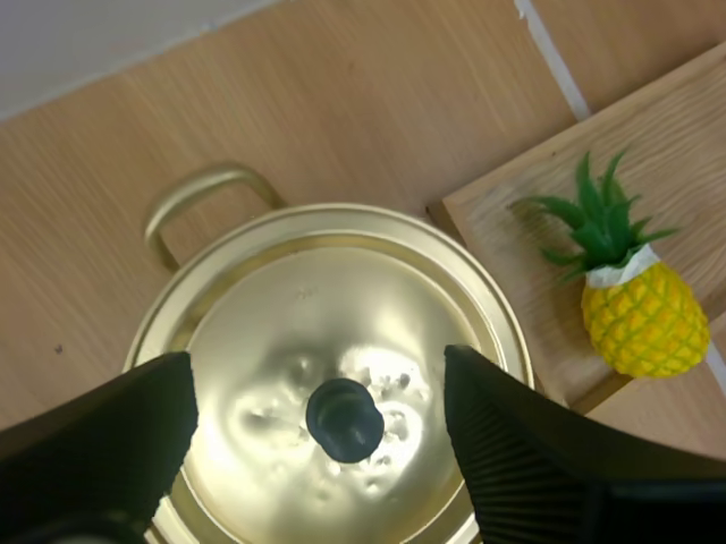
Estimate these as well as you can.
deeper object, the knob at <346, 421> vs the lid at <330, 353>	The lid
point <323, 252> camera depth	17.9 centimetres
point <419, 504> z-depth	18.7 centimetres
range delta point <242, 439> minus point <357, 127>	-9.0 centimetres
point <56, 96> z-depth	22.8 centimetres
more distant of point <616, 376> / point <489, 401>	Point <616, 376>
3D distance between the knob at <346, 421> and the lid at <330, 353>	3.3 centimetres
